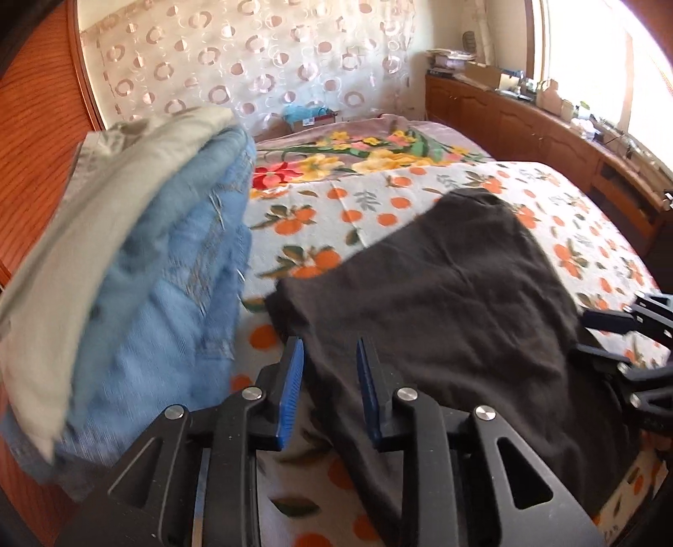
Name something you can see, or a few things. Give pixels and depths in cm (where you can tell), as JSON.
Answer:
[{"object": "wooden cabinet", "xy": [547, 134]}, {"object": "orange-print bedspread", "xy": [378, 202], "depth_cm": 24.7}, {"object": "floral blanket", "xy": [361, 152], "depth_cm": 89.6}]

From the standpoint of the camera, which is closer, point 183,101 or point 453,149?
point 453,149

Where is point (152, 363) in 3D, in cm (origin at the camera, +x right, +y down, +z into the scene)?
(-6.8, 3.1, 7.9)

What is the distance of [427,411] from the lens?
2.66 inches

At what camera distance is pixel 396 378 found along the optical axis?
8.6cm

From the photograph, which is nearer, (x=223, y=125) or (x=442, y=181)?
(x=223, y=125)

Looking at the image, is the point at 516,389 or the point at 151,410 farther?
the point at 516,389

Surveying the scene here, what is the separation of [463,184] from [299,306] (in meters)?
0.240

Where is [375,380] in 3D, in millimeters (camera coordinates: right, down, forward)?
(16, 34, 85)

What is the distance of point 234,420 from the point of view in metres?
0.064

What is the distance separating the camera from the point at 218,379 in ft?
0.413

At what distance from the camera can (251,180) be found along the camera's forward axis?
18.6 cm

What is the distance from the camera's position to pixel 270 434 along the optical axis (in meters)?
0.064

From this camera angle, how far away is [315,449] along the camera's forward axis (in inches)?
4.68

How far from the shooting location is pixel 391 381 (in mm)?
85

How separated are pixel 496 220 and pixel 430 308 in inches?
4.07

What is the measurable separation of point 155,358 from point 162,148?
9.9 cm

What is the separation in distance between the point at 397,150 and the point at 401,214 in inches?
32.96
